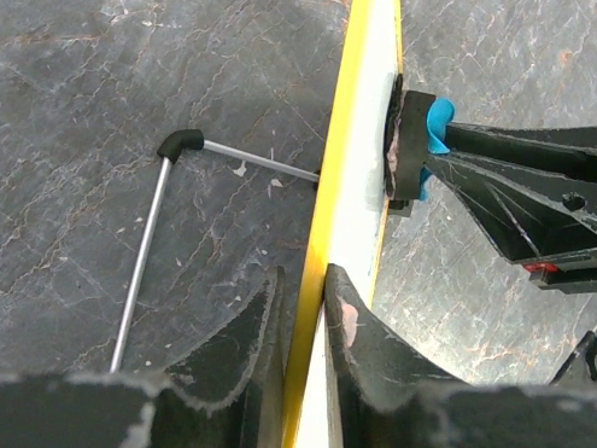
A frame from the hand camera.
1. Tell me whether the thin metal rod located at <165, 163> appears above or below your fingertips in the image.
above
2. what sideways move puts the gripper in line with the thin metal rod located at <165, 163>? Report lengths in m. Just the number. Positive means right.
-0.075
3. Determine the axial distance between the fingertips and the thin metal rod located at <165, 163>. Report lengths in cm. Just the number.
11.6
